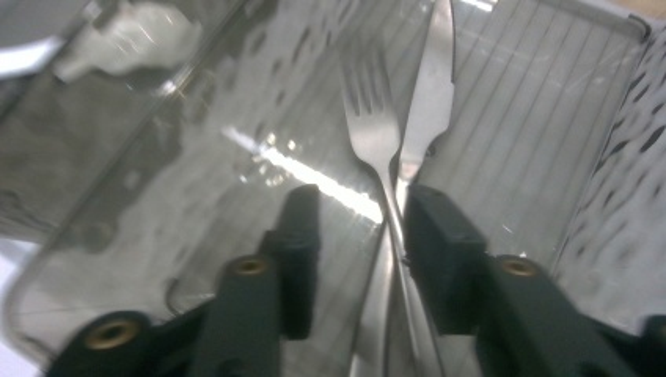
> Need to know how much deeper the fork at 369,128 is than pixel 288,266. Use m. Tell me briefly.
0.098 m farther.
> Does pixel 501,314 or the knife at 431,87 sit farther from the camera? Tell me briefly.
The knife at 431,87 is deeper.
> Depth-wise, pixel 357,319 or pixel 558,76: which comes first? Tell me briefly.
The closer one is pixel 357,319.
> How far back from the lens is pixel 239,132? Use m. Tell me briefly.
Roughly 0.179 m.
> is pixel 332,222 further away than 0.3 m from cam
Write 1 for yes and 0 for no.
0
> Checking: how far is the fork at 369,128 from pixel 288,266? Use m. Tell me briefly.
About 0.113 m apart.
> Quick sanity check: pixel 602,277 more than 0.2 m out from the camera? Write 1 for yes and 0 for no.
0
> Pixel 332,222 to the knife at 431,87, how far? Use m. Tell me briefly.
That's roughly 0.088 m.
